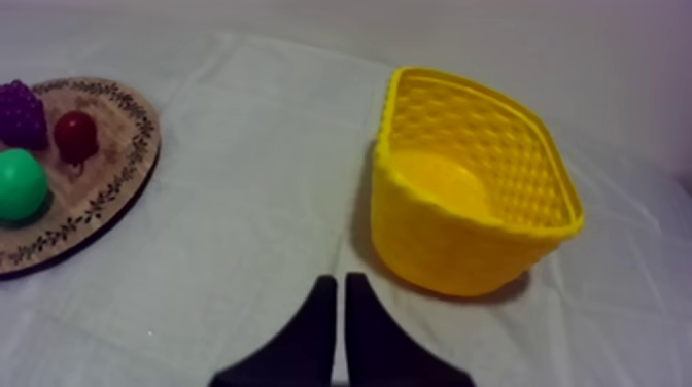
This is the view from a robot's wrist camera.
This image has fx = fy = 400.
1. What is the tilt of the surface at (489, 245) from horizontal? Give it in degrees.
85
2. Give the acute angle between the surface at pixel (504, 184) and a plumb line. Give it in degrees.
16
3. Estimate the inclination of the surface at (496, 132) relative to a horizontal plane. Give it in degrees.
82
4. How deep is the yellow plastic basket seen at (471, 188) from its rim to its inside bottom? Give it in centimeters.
10.3
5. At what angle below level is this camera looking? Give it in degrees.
43
